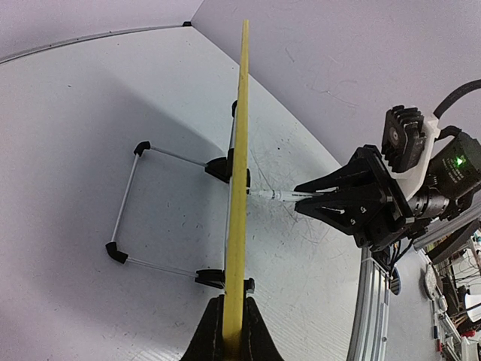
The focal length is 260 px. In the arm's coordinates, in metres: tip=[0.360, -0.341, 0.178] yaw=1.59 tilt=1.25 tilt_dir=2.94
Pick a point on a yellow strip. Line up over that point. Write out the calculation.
Yellow strip: at (236, 246)
Going straight down, the gripper lands at: (135, 333)
Gap right in the image: about -0.014 m (as if seen from straight overhead; perspective puts the point's pixel right of the landing spot)
Gap up in the image: about 0.014 m
Image right, in the arm's axes = (cos(yaw), sin(yaw)) = (cos(1.59), sin(1.59)) = (-0.019, 1.000)
Image up, in the arm's axes = (-sin(yaw), cos(yaw)) = (-1.000, -0.019)
Move = gap right * image right + gap up * image up = -0.014 * (-0.019, 1.000) + 0.014 * (-1.000, -0.019) = (-0.014, -0.014) m
New position = tip + move = (0.360, -0.341) + (-0.014, -0.014) = (0.346, -0.355) m
Distance to move = sqrt((-0.014)^2 + (-0.014)^2) = 0.01980 m
Lined up before the move (within 0.02 m)? 0.01980 < 0.02, so yes
